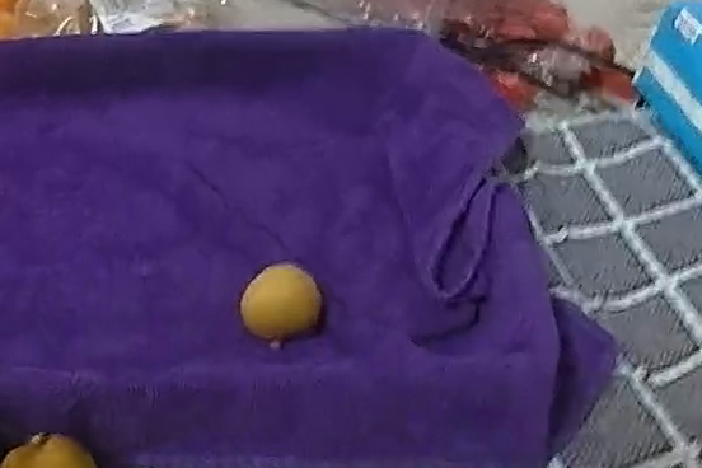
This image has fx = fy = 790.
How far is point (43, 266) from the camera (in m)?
0.28
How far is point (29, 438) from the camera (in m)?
0.21
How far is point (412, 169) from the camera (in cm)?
30.9
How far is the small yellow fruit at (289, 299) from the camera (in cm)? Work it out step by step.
Physical size ~ 2.7 cm
Endpoints: (240, 314), (319, 290)
Size in pixels = sqrt((319 - 240)**2 + (314 - 290)**2) = 83 px
Depth = focal length * physical size / size in pixels = 790 * 2.7 / 83 = 25.7 cm
